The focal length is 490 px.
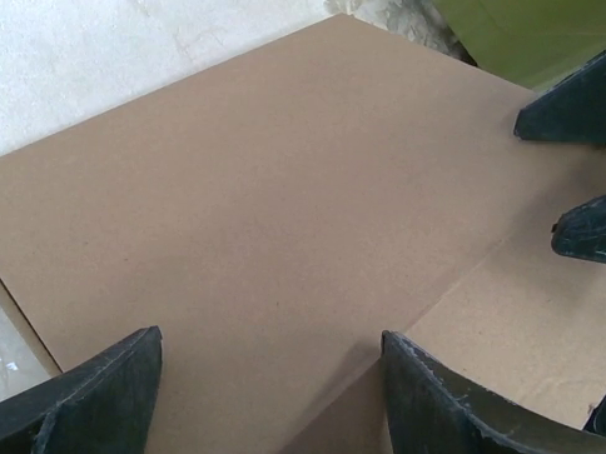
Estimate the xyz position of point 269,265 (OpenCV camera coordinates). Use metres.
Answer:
(-0.012, 0.014, 0.176)

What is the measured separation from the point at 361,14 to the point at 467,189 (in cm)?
26.8

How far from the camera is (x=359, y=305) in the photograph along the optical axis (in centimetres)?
16.4

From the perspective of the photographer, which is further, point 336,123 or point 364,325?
point 336,123

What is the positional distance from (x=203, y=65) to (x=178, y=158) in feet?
0.489

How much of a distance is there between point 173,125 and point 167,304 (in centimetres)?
10.6

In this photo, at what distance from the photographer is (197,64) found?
1.119ft

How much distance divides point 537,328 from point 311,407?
8.3 centimetres

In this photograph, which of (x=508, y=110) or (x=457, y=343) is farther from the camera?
(x=508, y=110)

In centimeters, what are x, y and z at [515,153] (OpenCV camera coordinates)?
(9.6, -3.3, 22.3)

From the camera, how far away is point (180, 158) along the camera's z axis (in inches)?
8.61

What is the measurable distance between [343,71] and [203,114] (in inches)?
3.31

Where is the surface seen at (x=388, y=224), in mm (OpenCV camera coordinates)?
(33, -1, 191)

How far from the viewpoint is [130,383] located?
11.7 centimetres

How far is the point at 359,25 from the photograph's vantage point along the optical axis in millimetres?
321

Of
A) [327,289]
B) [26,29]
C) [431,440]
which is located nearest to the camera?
[431,440]

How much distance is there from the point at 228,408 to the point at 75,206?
10.9 cm

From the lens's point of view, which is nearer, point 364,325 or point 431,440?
point 431,440

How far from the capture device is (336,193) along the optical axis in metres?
0.203

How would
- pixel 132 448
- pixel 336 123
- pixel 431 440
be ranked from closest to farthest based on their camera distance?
1. pixel 431 440
2. pixel 132 448
3. pixel 336 123

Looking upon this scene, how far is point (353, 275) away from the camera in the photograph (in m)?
0.173

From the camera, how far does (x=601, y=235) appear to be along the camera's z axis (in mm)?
147

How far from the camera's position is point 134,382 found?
0.120 metres
